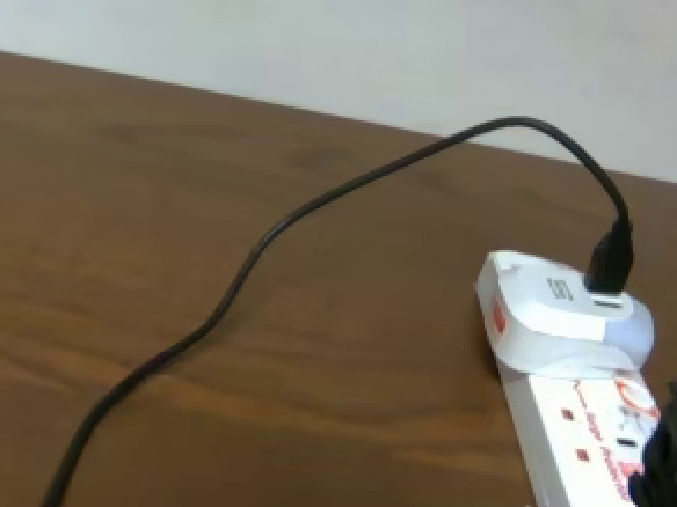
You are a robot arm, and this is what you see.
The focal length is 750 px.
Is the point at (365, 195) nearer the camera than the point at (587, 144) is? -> Yes.
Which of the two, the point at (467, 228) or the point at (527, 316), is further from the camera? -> The point at (467, 228).
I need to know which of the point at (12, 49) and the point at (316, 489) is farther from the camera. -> The point at (12, 49).
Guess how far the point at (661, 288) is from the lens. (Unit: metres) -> Approximately 0.476 m.
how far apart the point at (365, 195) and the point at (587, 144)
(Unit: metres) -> Approximately 0.239 m.
